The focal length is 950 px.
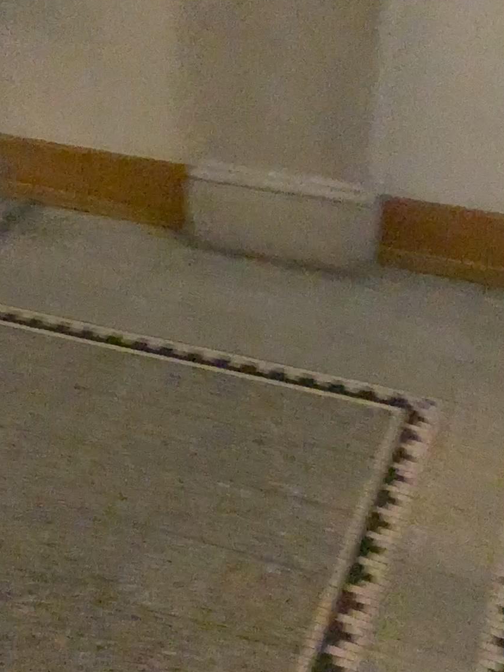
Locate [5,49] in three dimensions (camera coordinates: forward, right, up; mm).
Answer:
(3267, -852, 992)

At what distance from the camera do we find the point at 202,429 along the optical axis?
2323 millimetres

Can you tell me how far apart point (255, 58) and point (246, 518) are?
1461 millimetres

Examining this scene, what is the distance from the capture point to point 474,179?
2894 mm

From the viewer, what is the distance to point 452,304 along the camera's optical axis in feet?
9.49

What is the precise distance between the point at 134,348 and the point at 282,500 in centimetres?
74

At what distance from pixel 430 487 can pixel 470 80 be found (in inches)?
50.2

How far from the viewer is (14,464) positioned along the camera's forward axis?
2.19 metres

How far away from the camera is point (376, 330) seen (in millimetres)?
2740

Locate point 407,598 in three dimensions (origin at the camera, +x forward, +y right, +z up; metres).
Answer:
(1.87, 0.31, -0.52)

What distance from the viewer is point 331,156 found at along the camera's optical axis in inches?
114

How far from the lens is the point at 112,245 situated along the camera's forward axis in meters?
3.20

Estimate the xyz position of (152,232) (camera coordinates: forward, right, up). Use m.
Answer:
(3.30, -0.34, 0.36)

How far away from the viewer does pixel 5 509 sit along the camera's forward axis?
206cm

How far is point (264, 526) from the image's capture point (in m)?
2.03
